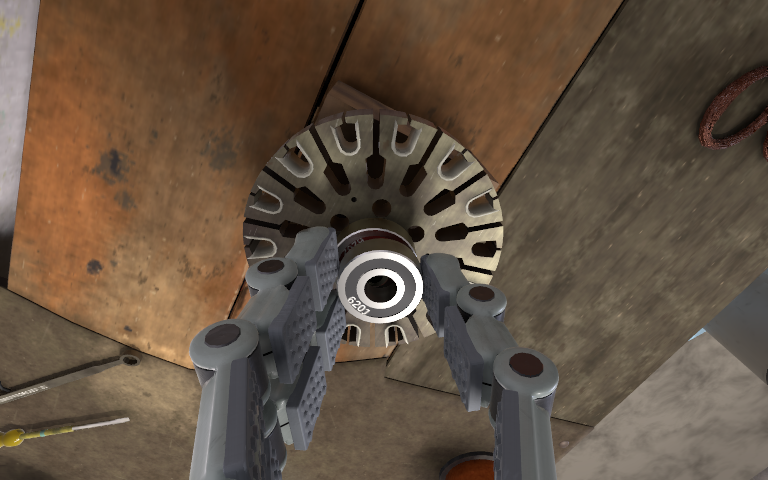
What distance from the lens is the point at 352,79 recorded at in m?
0.226

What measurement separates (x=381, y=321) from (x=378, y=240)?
0.032 m

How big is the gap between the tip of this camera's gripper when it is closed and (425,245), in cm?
3.9

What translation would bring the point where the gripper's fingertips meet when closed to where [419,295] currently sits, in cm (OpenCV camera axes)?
(1.4, 0.3, 0.2)

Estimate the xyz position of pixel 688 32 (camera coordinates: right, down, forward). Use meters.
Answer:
(0.168, -0.115, 0.220)

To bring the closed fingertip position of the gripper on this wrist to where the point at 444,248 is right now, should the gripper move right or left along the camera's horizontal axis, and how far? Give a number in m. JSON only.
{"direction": "right", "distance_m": 0.028}

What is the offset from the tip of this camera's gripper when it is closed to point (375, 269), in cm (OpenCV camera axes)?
(-0.2, -0.7, -0.4)

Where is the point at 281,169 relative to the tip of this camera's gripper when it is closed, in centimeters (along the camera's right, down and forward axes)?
(-3.9, -4.6, 1.3)

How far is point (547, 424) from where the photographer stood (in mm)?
88

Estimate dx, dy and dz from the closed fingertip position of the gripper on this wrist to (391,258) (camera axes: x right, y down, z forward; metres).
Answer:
(0.004, -0.011, -0.006)

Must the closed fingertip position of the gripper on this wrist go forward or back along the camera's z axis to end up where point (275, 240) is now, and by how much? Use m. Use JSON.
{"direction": "forward", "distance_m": 0.027}

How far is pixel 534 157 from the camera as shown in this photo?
250 millimetres

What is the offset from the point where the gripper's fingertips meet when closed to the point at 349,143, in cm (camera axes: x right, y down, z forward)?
(-1.3, -5.8, 2.1)

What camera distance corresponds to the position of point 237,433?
2.70 inches

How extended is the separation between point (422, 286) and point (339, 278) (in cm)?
3.0

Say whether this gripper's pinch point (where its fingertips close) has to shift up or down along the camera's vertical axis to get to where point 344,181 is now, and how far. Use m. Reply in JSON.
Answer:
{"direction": "up", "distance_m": 0.046}

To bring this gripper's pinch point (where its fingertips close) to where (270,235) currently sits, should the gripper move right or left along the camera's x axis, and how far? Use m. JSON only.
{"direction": "left", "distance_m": 0.047}

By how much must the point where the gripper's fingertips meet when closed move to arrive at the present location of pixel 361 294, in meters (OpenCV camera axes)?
(-0.007, 0.002, 0.001)

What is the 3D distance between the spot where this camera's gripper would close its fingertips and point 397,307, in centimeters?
1.1

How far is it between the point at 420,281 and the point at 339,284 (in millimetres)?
29
